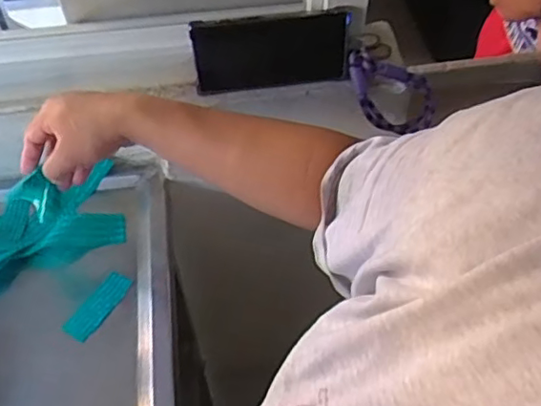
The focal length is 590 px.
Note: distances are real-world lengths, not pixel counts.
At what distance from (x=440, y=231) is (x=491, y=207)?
2.4 centimetres

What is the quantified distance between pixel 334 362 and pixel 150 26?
49.6cm

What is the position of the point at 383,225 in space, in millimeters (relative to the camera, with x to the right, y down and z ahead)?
(63, 13, 332)

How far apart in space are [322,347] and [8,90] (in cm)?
52.0

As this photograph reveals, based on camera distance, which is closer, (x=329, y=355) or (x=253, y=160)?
(x=329, y=355)

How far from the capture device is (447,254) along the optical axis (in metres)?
0.249

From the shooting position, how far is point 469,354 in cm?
21.6

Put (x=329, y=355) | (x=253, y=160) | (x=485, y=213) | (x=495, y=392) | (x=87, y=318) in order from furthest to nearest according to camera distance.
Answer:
1. (x=87, y=318)
2. (x=253, y=160)
3. (x=329, y=355)
4. (x=485, y=213)
5. (x=495, y=392)

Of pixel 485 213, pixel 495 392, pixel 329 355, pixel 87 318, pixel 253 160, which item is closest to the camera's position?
pixel 495 392

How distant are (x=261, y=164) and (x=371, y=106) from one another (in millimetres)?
236

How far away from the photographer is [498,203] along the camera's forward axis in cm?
24.2

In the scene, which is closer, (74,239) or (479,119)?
(479,119)

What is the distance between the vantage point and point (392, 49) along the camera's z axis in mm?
698

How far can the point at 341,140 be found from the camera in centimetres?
48.6

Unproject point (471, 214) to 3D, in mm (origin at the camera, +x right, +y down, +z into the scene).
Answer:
(85, 5, 250)

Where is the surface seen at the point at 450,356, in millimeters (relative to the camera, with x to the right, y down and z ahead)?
(68, 58, 222)

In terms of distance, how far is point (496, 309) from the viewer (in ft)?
0.727

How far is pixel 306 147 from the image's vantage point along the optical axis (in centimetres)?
48.3

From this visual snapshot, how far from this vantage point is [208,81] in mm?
995

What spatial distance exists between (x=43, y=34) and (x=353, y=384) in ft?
1.831

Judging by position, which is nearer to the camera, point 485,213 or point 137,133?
point 485,213

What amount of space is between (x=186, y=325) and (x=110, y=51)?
1.626 feet

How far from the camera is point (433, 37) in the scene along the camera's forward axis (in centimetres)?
204.4
